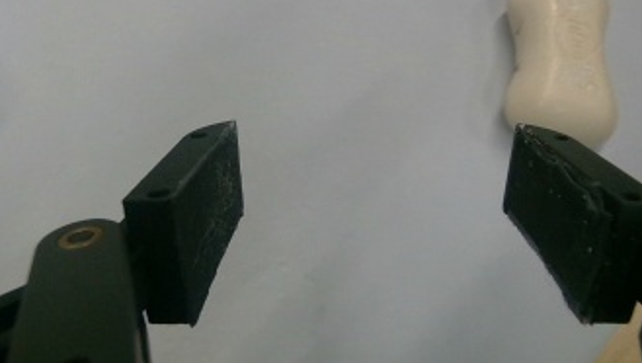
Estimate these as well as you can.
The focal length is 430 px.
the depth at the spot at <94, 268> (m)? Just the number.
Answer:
0.068
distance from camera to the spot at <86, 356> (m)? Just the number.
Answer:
0.053
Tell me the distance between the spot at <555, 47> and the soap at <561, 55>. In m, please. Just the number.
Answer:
0.005
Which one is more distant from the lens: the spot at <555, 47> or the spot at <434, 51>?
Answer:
spot at <434, 51>
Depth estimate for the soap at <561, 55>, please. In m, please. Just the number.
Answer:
0.183
